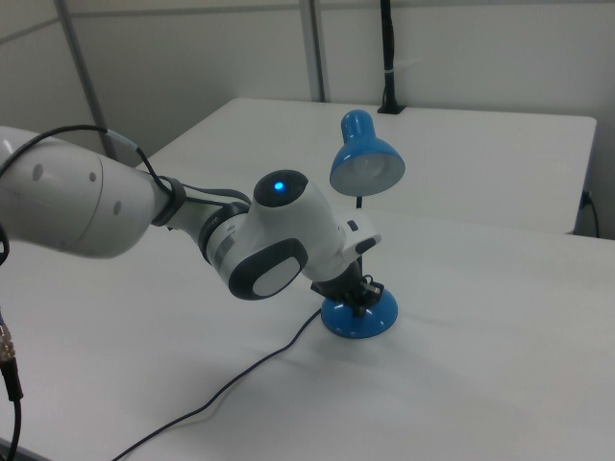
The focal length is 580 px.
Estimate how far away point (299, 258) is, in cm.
76.4
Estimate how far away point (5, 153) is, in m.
0.518
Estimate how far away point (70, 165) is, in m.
0.555
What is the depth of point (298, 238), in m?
0.758
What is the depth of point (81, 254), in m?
0.597
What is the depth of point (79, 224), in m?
0.564
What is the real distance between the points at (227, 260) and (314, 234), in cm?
11.9
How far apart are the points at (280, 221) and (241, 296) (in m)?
0.117
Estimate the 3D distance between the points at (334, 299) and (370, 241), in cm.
17.7
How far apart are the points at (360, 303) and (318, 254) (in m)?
0.204
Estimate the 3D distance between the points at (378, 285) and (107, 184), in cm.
48.2
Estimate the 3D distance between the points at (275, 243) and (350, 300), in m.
0.246
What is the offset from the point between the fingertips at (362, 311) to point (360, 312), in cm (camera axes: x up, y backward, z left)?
0.2, 2.3, 0.5
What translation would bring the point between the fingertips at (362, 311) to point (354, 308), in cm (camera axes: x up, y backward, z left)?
0.9, 2.6, 1.7
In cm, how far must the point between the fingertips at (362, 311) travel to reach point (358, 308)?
3.4
